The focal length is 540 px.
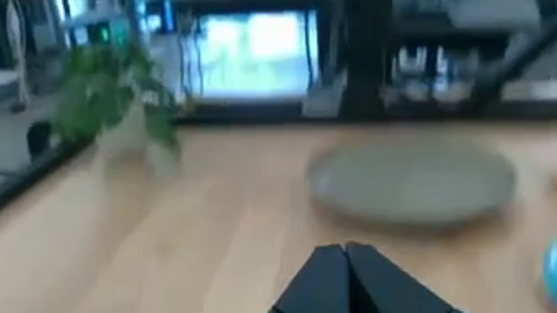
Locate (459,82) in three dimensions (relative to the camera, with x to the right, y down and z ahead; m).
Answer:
(0.255, -0.104, 0.757)

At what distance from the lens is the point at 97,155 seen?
692mm

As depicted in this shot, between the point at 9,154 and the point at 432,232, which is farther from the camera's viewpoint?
the point at 9,154

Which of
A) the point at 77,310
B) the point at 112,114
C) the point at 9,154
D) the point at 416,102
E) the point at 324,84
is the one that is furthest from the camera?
the point at 9,154

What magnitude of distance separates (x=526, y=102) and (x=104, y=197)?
52.6cm

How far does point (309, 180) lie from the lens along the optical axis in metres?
0.53

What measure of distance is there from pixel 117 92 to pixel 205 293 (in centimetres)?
31.0

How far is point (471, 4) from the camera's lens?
1.07 meters

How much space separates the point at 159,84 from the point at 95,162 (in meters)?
0.13

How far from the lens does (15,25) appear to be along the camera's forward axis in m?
3.62

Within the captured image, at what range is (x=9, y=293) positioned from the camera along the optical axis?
422 millimetres

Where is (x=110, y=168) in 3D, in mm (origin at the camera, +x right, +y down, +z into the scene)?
(-199, 15, 646)

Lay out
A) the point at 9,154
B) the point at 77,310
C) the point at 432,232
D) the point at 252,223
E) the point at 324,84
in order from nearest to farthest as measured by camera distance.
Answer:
the point at 77,310
the point at 432,232
the point at 252,223
the point at 324,84
the point at 9,154

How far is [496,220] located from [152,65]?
1.418 ft

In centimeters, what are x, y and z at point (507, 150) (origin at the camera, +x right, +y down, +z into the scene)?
(25.7, -0.7, 60.0)

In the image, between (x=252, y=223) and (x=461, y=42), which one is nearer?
(x=252, y=223)

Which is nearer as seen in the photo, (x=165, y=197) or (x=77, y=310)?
(x=77, y=310)

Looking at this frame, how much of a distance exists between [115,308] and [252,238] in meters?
0.13

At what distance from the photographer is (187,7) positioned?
3.732 feet

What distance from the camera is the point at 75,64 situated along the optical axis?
63.9 centimetres

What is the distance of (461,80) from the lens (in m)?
0.76

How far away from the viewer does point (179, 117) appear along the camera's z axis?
755 millimetres

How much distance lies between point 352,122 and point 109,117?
305 millimetres
